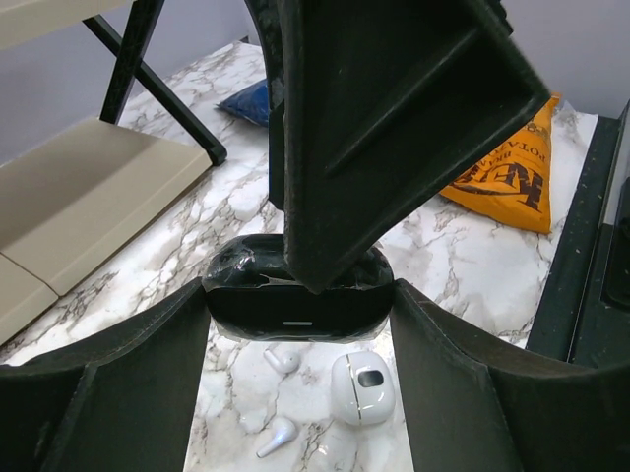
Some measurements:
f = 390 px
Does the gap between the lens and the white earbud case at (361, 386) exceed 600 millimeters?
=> No
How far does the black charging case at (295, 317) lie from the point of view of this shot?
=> 128 millimeters
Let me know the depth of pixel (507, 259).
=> 384 millimeters
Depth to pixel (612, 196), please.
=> 439 millimeters
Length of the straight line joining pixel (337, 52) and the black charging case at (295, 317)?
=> 80 millimeters
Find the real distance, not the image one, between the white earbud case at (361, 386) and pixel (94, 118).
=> 565 millimeters
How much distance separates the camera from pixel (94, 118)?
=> 586 millimeters
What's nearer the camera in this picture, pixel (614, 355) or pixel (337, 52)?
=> Pixel (337, 52)
